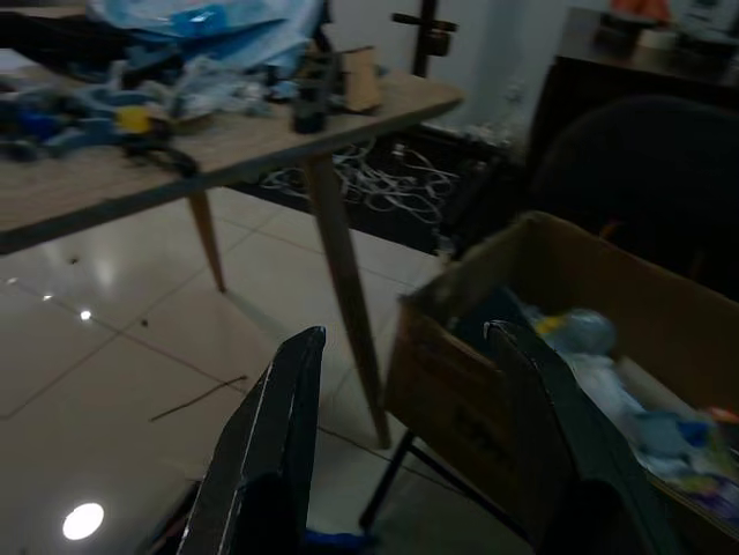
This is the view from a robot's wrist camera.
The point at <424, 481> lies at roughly 90.4 cm from the camera.
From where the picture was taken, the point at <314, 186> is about 58.5 cm away.
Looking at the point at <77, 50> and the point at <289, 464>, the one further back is the point at <77, 50>.
